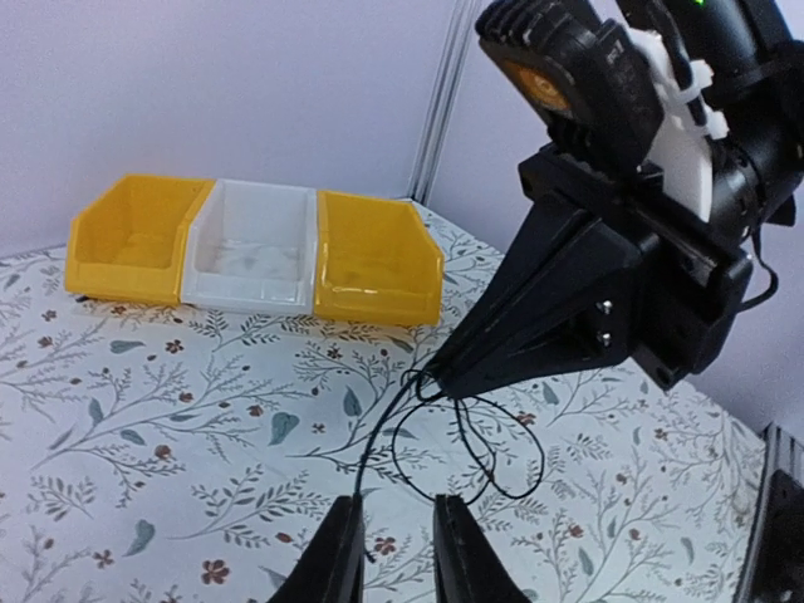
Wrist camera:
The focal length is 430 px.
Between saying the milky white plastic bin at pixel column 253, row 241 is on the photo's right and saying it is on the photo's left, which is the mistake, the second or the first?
the first
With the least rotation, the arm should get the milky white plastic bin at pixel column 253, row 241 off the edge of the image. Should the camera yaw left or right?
right
